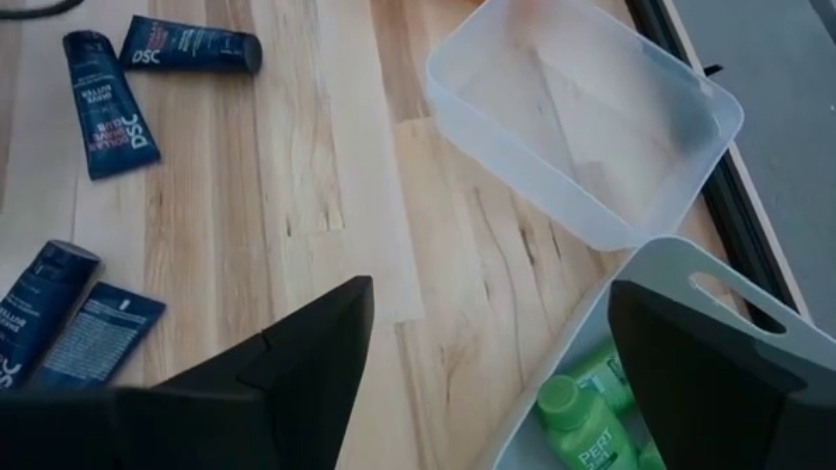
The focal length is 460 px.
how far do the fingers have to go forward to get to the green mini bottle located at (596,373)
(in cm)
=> about 12.7 cm
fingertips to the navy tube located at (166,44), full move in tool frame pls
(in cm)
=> 22.1 cm to the left, 6.0 cm up, 26.4 cm forward
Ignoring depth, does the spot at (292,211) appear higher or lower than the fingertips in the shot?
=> higher
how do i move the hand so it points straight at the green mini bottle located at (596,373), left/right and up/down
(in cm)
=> 7.7 cm to the right, 12.6 cm down
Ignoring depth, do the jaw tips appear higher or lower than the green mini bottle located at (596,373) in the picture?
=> higher
